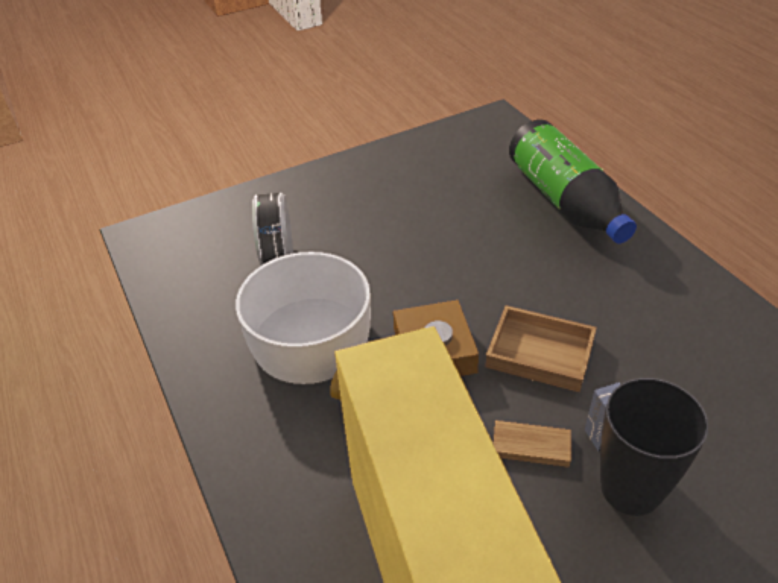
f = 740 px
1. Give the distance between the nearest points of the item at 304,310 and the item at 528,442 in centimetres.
~15.1 centimeters.
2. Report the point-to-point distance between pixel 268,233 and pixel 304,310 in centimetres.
~9.2 centimeters.
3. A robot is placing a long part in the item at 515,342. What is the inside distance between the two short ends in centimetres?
~8.6 centimeters.
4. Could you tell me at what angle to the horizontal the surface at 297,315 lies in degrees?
~0°.
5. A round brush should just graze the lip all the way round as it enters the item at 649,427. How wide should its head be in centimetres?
~7.1 centimeters.
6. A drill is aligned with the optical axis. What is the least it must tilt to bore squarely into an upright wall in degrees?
~44°.
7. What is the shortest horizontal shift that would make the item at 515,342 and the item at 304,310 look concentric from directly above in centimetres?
~23.7 centimeters.
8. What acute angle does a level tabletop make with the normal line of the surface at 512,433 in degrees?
~90°.
